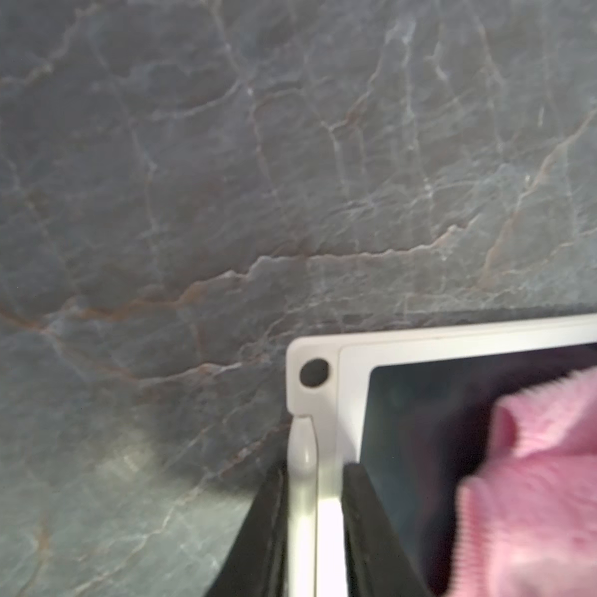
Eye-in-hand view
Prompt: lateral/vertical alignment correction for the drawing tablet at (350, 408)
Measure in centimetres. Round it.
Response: right by 1 centimetre, up by 2 centimetres

